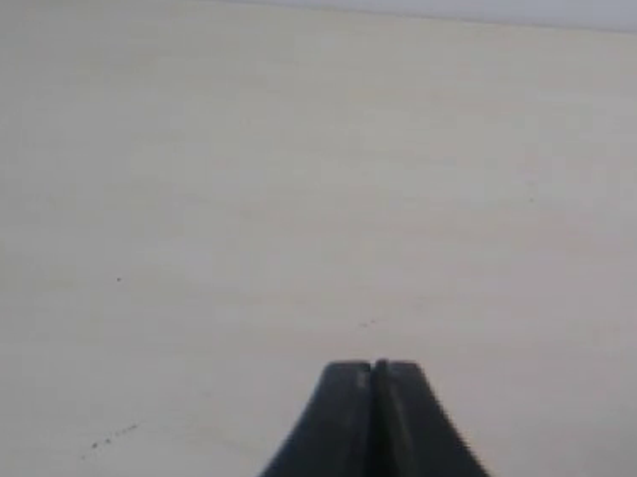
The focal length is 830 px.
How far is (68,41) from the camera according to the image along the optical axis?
60.5 cm

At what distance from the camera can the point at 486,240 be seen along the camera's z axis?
0.43 m

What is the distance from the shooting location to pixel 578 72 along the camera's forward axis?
0.59 m

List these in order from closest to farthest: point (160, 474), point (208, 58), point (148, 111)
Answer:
point (160, 474)
point (148, 111)
point (208, 58)

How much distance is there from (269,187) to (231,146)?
4.8 centimetres

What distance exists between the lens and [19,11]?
64.6 cm

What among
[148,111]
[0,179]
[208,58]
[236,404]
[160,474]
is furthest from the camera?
[208,58]

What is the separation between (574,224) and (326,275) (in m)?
0.14

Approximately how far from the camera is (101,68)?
57.3cm

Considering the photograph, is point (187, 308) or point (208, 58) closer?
point (187, 308)

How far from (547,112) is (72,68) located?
31.9 centimetres

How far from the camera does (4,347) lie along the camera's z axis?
1.212ft

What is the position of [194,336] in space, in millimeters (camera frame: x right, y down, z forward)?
(-54, 43, 374)

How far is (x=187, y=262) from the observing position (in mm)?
414

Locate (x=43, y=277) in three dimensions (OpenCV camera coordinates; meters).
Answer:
(-0.128, 0.018, 0.404)

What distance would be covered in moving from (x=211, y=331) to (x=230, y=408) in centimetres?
4.4

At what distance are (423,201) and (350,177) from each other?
1.79 inches

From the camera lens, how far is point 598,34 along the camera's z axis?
642mm

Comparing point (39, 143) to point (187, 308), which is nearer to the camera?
point (187, 308)

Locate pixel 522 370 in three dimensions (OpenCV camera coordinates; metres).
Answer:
(0.088, 0.057, 0.360)

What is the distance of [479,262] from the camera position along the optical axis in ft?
1.37

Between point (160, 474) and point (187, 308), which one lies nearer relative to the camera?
point (160, 474)

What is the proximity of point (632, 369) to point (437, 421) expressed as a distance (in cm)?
29.3
